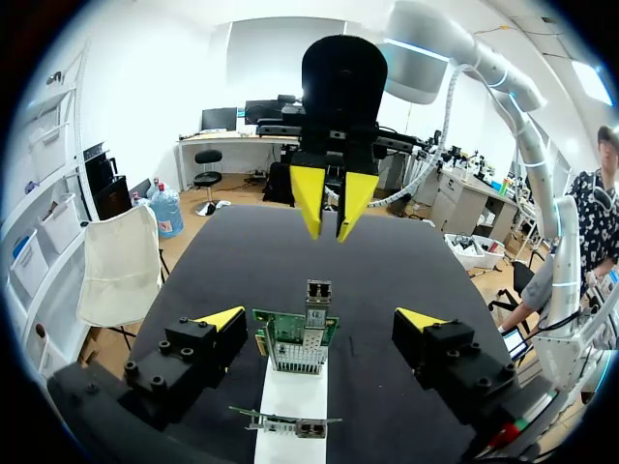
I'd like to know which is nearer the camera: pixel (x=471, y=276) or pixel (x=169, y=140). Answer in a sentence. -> Depth-wise, of pixel (x=471, y=276) and pixel (x=169, y=140), the nearer is pixel (x=471, y=276).
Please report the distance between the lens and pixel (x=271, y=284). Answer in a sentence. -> Pixel (x=271, y=284) is at a depth of 0.35 m.
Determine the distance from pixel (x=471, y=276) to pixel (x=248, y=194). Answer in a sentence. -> Measured point to point, pixel (x=471, y=276) and pixel (x=248, y=194) are 2.68 m apart.
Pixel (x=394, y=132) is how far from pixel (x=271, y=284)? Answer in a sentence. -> The distance of pixel (x=271, y=284) from pixel (x=394, y=132) is about 0.31 m.
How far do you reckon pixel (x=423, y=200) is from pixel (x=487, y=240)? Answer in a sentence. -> The 3D distance between pixel (x=423, y=200) and pixel (x=487, y=240) comes to 0.93 m.
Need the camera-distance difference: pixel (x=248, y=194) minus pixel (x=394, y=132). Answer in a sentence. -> Seen from the camera, pixel (x=248, y=194) lies further off than pixel (x=394, y=132) by about 2.25 m.
